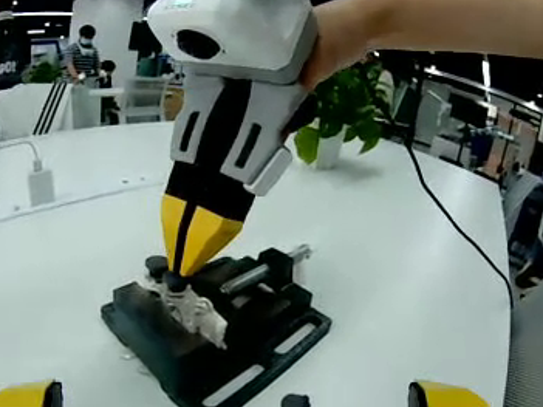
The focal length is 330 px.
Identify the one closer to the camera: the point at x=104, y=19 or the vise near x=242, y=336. The vise near x=242, y=336
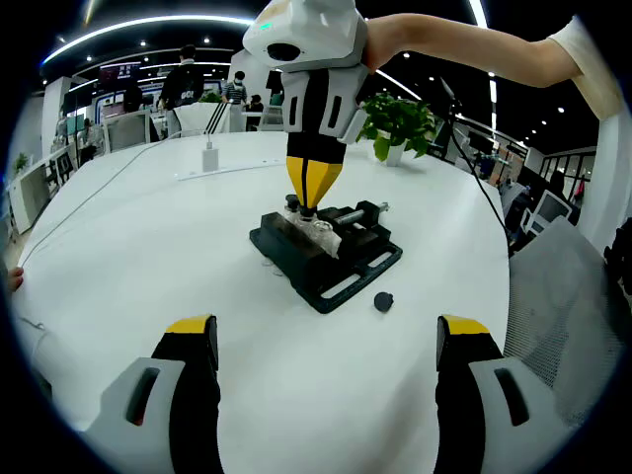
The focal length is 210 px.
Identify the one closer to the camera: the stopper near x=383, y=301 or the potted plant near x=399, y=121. The stopper
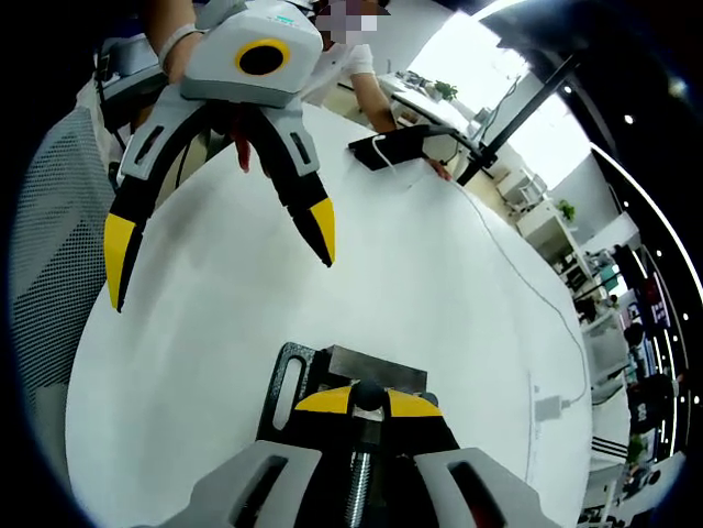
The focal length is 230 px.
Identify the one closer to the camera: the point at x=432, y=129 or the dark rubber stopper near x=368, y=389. The dark rubber stopper near x=368, y=389
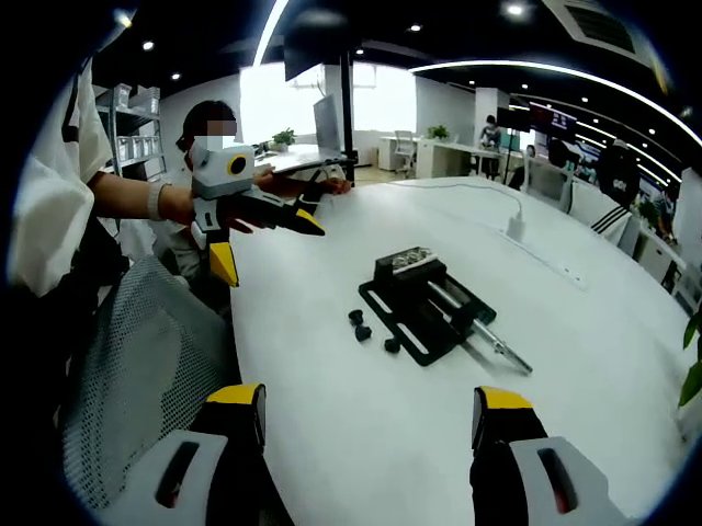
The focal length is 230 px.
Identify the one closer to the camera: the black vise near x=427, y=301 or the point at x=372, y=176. The black vise near x=427, y=301
